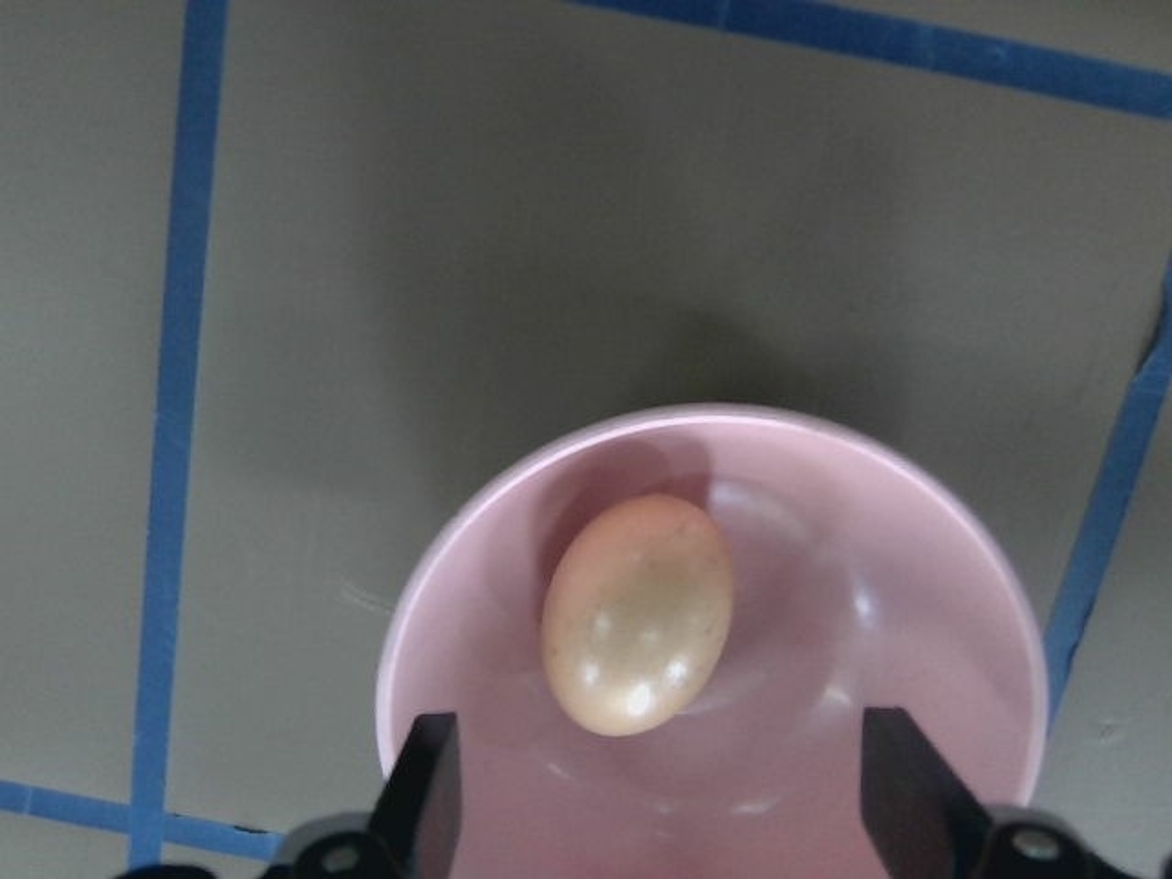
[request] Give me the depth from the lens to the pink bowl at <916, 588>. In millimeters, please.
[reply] 189 mm from the camera.
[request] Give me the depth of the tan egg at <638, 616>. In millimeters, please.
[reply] 189 mm from the camera.
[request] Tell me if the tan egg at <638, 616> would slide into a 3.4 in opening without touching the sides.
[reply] yes
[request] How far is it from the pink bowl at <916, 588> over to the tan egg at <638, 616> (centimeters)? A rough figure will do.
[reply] About 6 cm apart.
